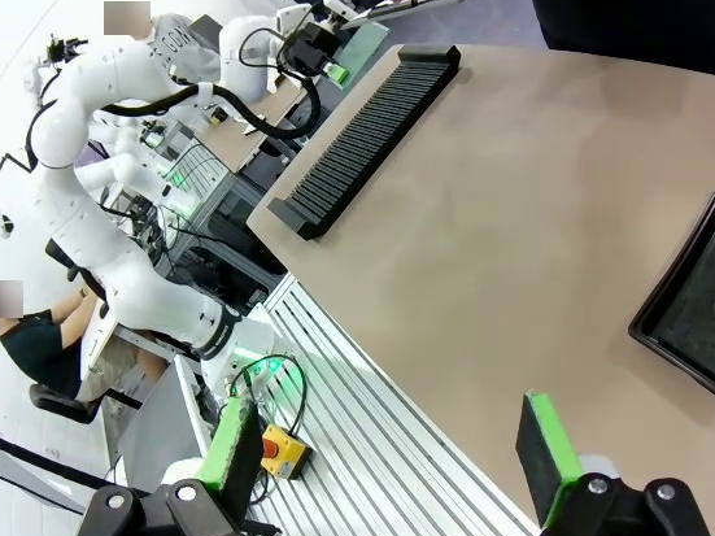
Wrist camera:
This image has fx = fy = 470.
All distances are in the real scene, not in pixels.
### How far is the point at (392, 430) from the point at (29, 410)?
310.9 centimetres

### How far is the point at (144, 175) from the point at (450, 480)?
166.8 centimetres

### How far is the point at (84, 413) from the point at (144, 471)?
149.7 centimetres

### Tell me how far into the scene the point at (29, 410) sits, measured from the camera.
260.6 centimetres

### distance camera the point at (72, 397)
217.2 centimetres

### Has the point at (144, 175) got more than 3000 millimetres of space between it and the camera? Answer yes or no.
no

